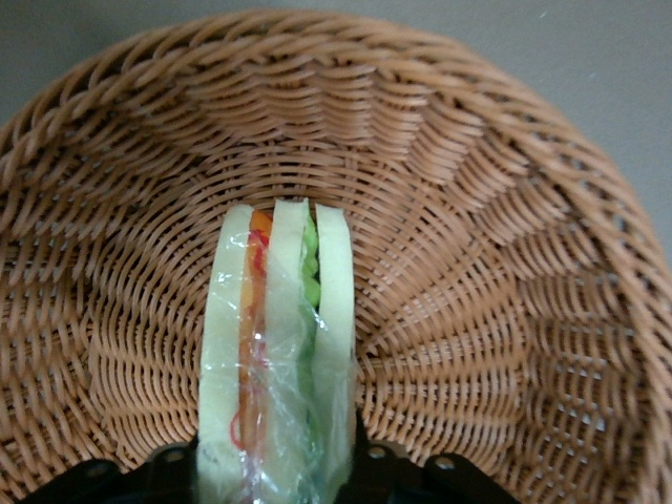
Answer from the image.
Measured in 3D, the distance from point column 19, row 429 to the basket at column 494, row 263 is 22.1 cm.
Point column 399, row 477 appears at a camera distance of 10.5 cm.
In the comparison between the sandwich at column 278, row 357 and the basket at column 494, row 263, the closer to the camera is the sandwich.
The camera sees point column 224, row 463 at a depth of 11.5 cm.
